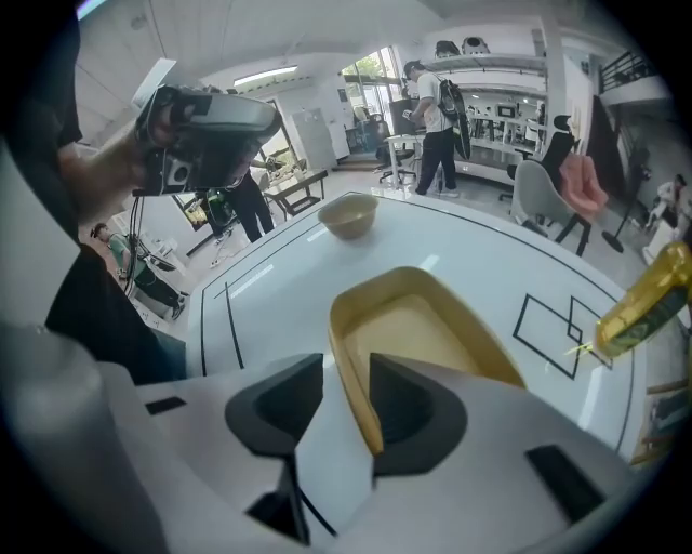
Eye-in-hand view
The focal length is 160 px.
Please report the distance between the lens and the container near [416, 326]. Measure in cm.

about 15.8 centimetres

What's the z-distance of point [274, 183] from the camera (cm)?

about 389.6 centimetres

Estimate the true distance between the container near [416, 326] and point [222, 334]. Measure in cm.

about 29.1 centimetres

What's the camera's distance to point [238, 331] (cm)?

about 22.0 centimetres

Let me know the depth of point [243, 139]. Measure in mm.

about 107 millimetres

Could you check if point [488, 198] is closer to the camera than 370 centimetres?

yep

